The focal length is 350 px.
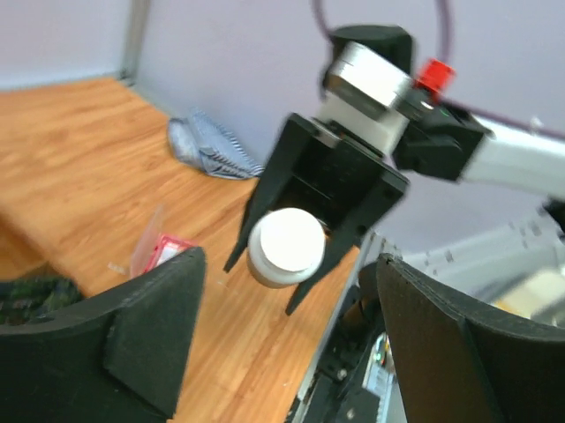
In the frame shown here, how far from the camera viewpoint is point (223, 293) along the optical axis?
513mm

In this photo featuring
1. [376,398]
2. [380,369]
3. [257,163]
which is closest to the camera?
[376,398]

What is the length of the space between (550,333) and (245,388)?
0.424 meters

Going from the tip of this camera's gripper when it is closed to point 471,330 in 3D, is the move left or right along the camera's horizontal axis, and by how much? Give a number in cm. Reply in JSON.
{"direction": "right", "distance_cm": 3.9}

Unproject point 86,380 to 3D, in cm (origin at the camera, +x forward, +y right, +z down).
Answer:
(6.8, -4.0, 3.3)

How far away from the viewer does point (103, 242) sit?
1.595 ft

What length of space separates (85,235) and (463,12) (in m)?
0.699

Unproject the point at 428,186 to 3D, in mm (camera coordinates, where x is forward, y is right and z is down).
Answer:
(734, 300, -60)

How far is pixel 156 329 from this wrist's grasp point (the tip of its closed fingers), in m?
0.063

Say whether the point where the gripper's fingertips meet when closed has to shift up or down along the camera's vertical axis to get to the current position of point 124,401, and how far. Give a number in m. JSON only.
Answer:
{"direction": "down", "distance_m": 0.027}

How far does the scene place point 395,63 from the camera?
10.92 inches

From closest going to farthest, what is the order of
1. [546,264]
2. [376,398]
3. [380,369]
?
[546,264]
[376,398]
[380,369]

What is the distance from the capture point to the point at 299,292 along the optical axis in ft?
0.822

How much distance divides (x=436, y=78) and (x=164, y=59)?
800 mm

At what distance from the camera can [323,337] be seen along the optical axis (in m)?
0.535

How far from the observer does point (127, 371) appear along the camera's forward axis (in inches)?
3.34

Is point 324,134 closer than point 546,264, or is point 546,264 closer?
point 324,134

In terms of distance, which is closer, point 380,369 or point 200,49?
point 380,369

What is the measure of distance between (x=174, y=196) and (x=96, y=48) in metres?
0.441

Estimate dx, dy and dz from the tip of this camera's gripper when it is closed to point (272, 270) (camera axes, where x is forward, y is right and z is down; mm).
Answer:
(60, -9, 15)

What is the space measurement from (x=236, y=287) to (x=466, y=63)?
55.5 cm

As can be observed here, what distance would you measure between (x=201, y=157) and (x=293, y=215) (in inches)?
20.46

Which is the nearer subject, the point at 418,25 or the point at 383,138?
the point at 383,138

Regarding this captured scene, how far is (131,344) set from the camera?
8.6 cm

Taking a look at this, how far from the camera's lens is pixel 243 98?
2.641 feet

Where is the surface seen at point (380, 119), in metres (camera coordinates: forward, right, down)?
(0.229, 0.061, -0.063)

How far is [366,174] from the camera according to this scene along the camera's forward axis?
24.8 centimetres
